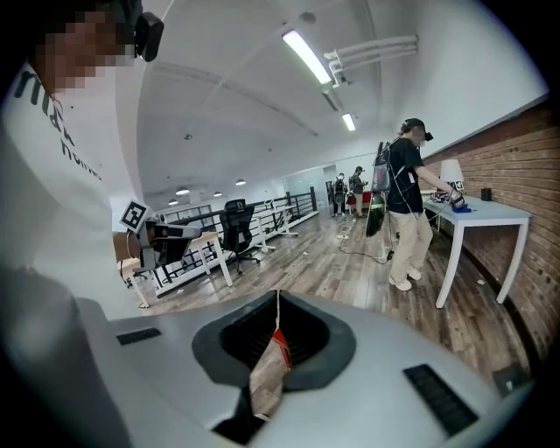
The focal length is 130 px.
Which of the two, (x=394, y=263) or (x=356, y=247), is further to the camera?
(x=356, y=247)

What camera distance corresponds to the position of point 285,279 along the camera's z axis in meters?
1.608

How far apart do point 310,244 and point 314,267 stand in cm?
84.3

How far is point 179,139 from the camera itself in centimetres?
271.3

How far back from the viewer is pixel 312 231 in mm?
3350

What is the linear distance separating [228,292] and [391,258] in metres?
2.142

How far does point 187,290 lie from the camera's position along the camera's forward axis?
1604 millimetres

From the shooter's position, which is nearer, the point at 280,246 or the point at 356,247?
the point at 356,247

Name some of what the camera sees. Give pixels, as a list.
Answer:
- box (283, 344)

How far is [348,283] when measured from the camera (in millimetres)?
1273

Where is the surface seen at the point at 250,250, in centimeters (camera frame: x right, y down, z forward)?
(-62.3, 52.3, 282.6)

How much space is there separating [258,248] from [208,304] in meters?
1.684

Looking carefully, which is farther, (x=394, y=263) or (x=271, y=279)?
(x=271, y=279)

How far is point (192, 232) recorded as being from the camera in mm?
267

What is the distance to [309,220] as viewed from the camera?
15.127ft

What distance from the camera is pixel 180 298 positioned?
4.673 ft

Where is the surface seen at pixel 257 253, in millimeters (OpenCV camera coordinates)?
(-433, 534, 2609)

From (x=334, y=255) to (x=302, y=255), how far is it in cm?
52.1
